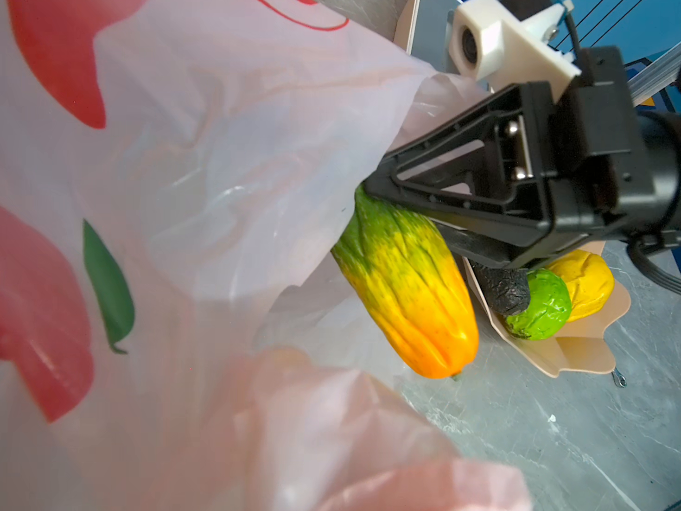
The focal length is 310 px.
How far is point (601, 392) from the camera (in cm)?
40.1
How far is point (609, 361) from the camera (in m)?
0.325
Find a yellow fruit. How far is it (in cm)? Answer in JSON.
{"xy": [583, 270], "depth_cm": 33.0}
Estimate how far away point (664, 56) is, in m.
0.680
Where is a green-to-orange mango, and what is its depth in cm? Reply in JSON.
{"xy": [391, 254], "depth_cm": 13.5}
